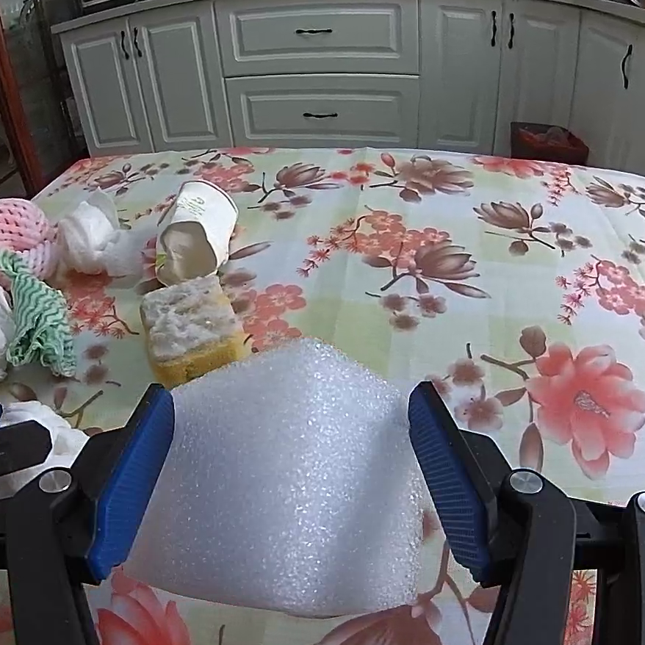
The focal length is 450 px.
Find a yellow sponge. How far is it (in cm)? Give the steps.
Position in the image: (192, 328)
Opposite edges: (147, 346), (231, 310)
Size in pixels = √((231 − 147)² + (346 − 310)²) = 91 px
Physical size ≈ 4.9 cm
Distance = focal length × physical size ÷ size in pixels = 450 × 4.9 ÷ 91 = 24.2 cm
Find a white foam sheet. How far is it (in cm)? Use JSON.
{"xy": [290, 483], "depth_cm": 10.1}
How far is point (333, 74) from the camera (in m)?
1.524
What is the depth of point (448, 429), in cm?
9.4
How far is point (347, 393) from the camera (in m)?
0.120
